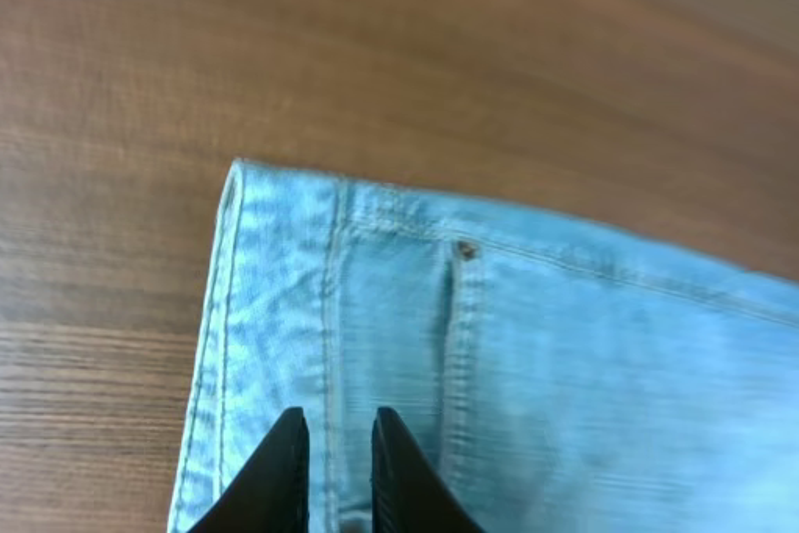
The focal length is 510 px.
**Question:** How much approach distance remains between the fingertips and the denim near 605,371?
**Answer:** Approx. 4.3 inches.

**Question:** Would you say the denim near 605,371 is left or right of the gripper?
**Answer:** I'm going with right.

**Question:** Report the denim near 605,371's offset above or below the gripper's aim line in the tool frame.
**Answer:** It's 3.0 inches down.

